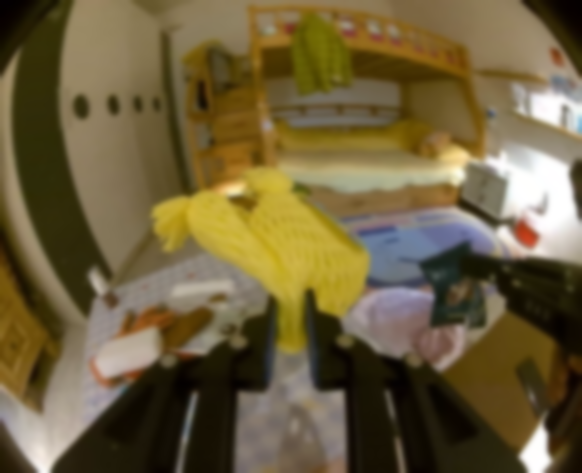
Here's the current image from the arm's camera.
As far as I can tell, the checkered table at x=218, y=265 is 44.5 centimeters from the camera.
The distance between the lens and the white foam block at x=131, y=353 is 19.9 centimeters.
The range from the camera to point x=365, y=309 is 49.2 centimeters.
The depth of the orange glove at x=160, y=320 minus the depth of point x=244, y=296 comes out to -6.9 centimeters.
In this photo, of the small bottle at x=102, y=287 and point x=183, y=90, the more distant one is point x=183, y=90.
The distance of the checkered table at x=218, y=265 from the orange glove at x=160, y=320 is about 17.8 centimeters.
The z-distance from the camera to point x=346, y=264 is 15.5 centimeters.
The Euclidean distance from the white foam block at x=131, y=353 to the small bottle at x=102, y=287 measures 22.1 centimeters.
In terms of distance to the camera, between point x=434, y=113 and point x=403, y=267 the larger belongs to point x=434, y=113.
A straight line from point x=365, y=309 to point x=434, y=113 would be 257.7 centimeters long.
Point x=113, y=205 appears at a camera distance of 110.6 centimeters.
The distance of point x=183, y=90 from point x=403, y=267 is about 284.0 centimeters.
